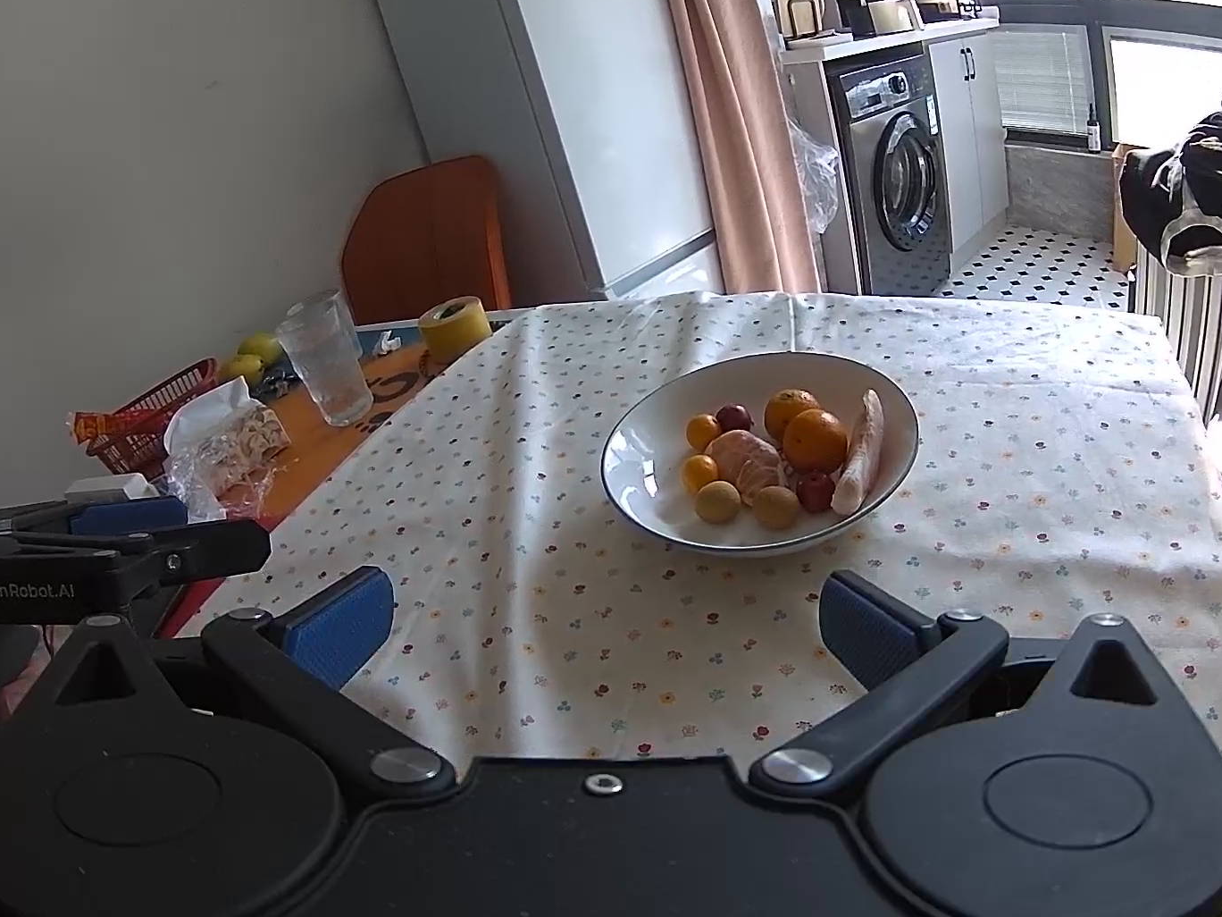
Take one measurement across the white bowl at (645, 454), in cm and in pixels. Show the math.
Actual size: about 20.2 cm
Edges: (607, 495), (916, 417)
Size in the image = sqrt((916 - 607)^2 + (495 - 417)^2) = 319 px
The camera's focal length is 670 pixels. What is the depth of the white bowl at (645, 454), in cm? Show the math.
Distance = focal length * actual size / size in the image = 670 * 20.2 / 319 = 42.4 cm
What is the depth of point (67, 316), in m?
1.043
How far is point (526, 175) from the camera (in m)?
1.246
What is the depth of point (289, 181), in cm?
132.2
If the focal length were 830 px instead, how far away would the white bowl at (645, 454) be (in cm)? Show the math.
Distance = focal length * actual size / size in the image = 830 * 20.2 / 319 = 52.6 cm
